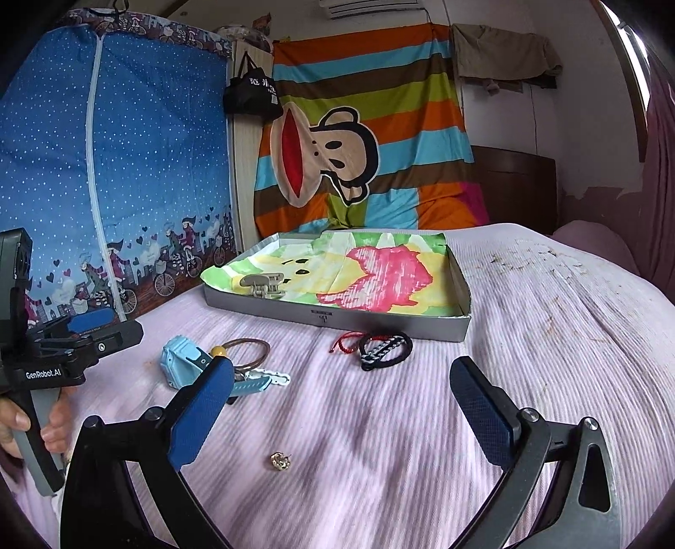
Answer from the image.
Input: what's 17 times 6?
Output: 17 times 6 is 102.
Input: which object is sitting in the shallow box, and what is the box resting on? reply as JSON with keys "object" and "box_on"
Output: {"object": "silvery metal clip", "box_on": "bed"}
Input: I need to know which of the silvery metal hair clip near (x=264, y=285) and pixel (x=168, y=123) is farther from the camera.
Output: pixel (x=168, y=123)
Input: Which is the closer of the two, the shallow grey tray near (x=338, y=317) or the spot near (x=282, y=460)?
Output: spot near (x=282, y=460)
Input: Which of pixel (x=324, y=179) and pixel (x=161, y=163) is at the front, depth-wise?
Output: pixel (x=161, y=163)
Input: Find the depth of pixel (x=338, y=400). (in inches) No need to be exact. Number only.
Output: 8
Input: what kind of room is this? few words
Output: a bedroom
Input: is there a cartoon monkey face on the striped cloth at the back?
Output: yes, there is
